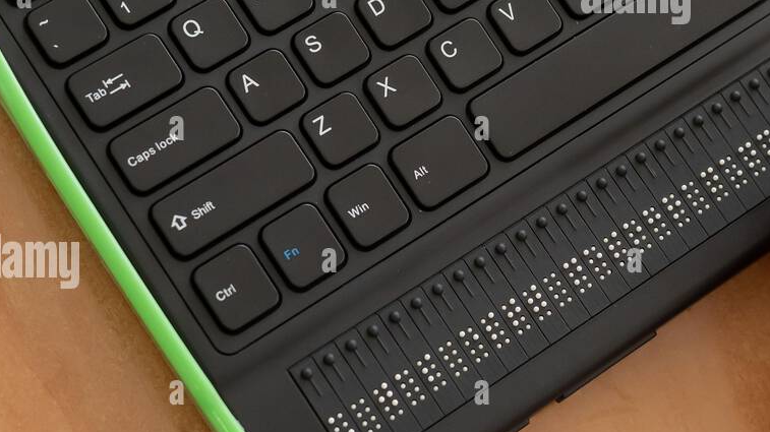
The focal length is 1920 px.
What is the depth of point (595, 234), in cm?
47.3
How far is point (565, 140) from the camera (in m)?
0.48
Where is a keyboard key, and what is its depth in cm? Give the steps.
Location: (231, 194)
Endpoints: (163, 235), (301, 151)
Span in the image = sqrt((301 - 163)**2 + (235 - 151)**2) = 162 px
Physical span ~ 3.8 cm
Distance from the camera = focal length * physical span / span in the image = 1920 * 3.8 / 162 = 45.0 cm
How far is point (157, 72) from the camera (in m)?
0.46
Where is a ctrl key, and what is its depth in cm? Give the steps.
Location: (237, 288)
Endpoints: (216, 256), (256, 319)
Span in the image = sqrt((256 - 216)**2 + (319 - 256)**2) = 75 px
Physical span ~ 1.8 cm
Distance from the camera = focal length * physical span / span in the image = 1920 * 1.8 / 75 = 46.1 cm
